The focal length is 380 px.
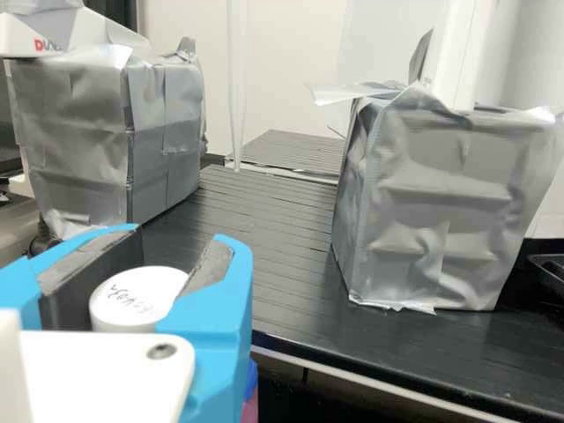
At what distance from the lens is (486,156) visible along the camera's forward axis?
0.193 metres

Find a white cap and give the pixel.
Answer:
[133,299]

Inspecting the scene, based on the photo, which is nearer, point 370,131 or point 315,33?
point 370,131

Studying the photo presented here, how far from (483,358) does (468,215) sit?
0.072m

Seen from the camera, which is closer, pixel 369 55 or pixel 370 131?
pixel 370 131

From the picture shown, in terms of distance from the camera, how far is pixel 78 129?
0.835ft

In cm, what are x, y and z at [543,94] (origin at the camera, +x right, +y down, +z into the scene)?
(14.3, -6.5, 21.6)

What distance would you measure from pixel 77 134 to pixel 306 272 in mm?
176

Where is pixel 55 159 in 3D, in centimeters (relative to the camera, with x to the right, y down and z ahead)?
(-15.8, -3.5, 26.8)

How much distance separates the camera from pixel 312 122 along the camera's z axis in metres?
1.087

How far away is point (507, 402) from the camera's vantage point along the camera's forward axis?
0.547 ft

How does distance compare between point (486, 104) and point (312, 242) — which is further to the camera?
point (312, 242)

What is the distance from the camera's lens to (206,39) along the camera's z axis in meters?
1.085

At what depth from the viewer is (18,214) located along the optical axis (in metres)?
0.350

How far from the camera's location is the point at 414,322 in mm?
213

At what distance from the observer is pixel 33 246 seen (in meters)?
0.347

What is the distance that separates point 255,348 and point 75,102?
0.626 ft

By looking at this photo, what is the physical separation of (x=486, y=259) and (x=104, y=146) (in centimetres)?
24.3
